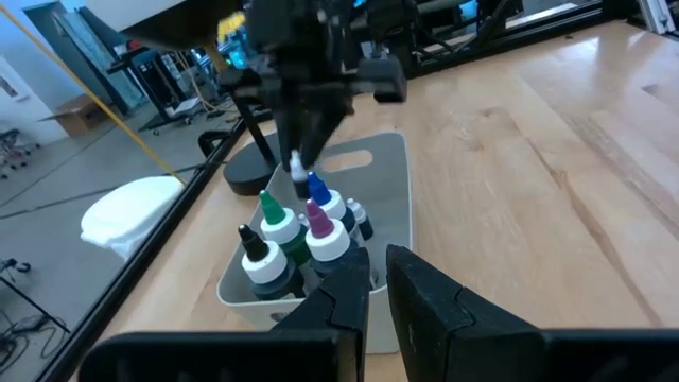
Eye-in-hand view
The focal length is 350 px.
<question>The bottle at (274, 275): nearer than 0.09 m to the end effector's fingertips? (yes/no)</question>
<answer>no</answer>
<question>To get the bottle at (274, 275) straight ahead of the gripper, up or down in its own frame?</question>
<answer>down</answer>
